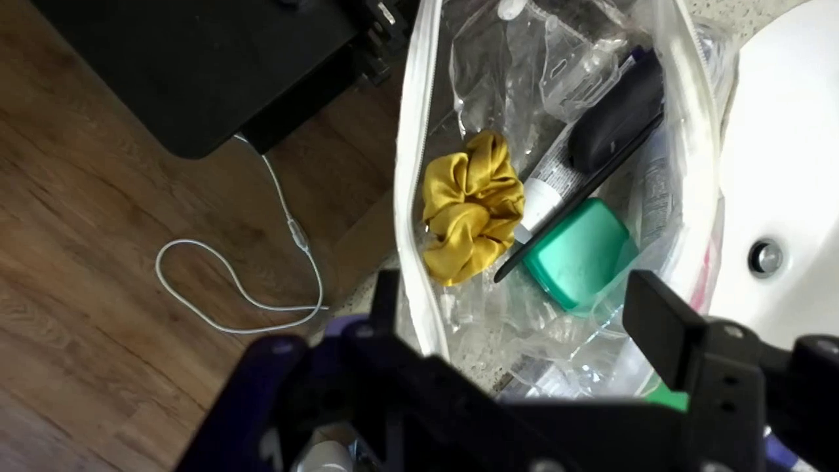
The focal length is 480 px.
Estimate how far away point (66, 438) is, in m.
1.08
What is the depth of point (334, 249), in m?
1.19
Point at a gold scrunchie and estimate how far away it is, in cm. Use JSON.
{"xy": [473, 191], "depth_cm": 28.6}
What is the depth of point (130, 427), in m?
1.11
